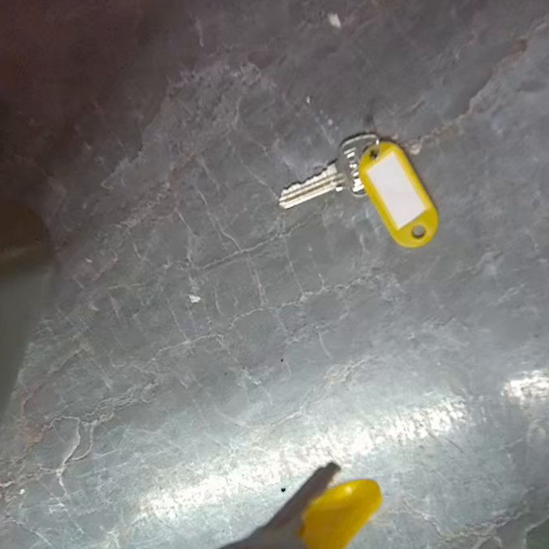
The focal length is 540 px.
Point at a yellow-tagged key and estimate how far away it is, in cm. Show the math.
Position in the image: (390, 180)
Edge pixels: (370, 147), (425, 243)
Size in the image = sqrt((425 - 370)**2 + (243 - 147)**2) = 111 px
Actual size ~ 4.9 cm
Depth = focal length * actual size / size in the image = 540 * 4.9 / 111 = 23.8 cm
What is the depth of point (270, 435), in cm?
30.0
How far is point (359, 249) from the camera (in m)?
0.265
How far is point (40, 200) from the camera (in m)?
0.298
